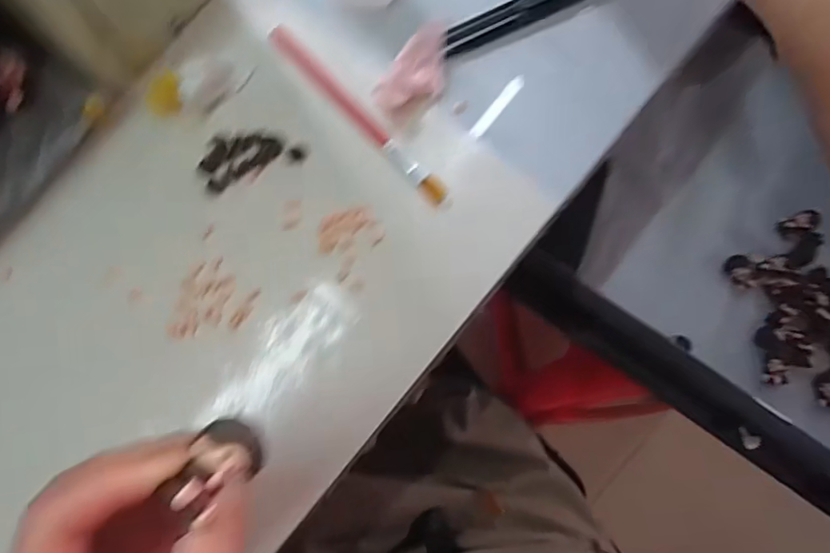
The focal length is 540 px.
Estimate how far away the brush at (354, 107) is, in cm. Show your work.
Edge pixels: (272, 28), (444, 202)
True size across the view: about 14.4 cm
Apparent size = sqrt((444 - 272)^2 + (202 - 28)^2) = 245 px
Distance from the camera = focal length * true size / apparent size = 540 * 14.4 / 245 = 31.7 cm
